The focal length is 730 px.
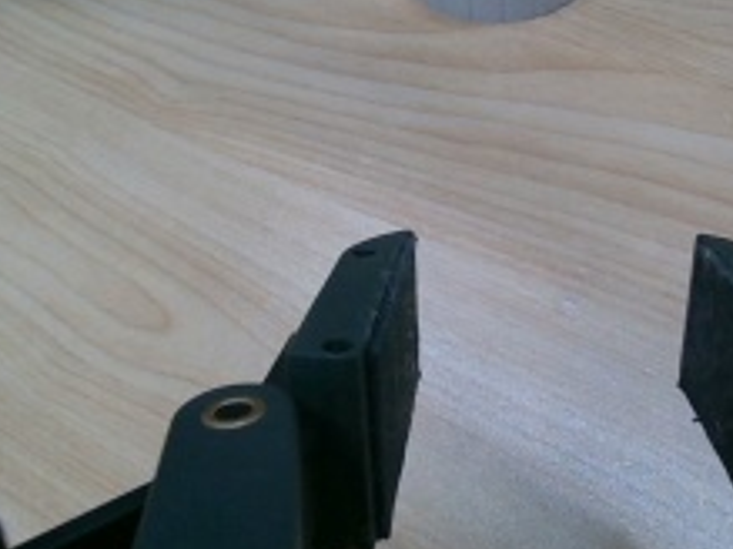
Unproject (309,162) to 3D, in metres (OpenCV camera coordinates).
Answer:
(-0.014, -0.029, 0.193)

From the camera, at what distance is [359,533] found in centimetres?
8.0

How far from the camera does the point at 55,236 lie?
190 mm

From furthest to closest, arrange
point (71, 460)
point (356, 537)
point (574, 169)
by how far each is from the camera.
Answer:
point (574, 169), point (71, 460), point (356, 537)

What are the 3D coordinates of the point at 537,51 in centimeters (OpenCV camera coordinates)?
(5.1, -6.6, 21.0)

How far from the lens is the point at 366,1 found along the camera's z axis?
0.781 ft

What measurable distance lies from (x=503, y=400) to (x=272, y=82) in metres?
0.123

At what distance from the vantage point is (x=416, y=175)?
18.4 centimetres

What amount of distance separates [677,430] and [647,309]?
0.093ft

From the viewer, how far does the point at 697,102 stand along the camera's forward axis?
18.6cm

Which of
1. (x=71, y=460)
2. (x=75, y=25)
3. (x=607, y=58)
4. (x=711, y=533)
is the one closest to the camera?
(x=711, y=533)

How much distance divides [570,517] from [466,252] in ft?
0.212

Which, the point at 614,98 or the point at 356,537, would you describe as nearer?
the point at 356,537

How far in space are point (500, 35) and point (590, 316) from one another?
0.107 meters

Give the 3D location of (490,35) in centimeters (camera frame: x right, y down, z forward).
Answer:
(3.8, -7.3, 21.8)

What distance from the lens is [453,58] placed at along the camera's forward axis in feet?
0.697

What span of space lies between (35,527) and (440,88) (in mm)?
141

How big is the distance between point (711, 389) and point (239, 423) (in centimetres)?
6.0

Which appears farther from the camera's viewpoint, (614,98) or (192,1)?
(192,1)

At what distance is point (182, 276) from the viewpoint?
17.5cm

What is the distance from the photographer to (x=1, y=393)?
6.39 inches

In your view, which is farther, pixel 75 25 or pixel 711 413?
pixel 75 25

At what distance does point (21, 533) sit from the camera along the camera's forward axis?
0.450 feet
